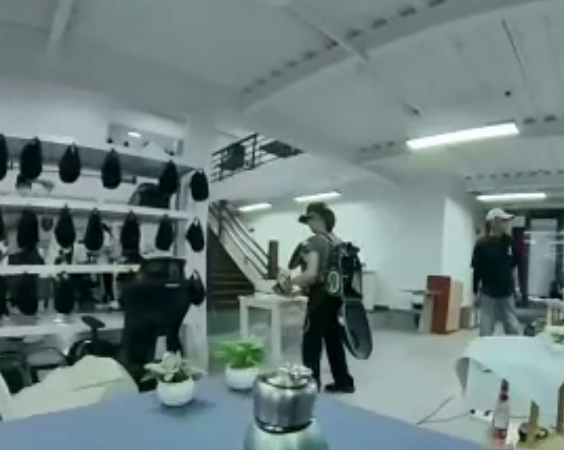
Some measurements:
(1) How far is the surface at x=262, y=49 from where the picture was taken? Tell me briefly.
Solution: Roughly 2.86 m from the viewpoint.
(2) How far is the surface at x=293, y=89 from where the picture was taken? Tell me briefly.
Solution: Roughly 3.13 m from the viewpoint.
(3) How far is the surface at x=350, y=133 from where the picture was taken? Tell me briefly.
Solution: Roughly 4.37 m from the viewpoint.
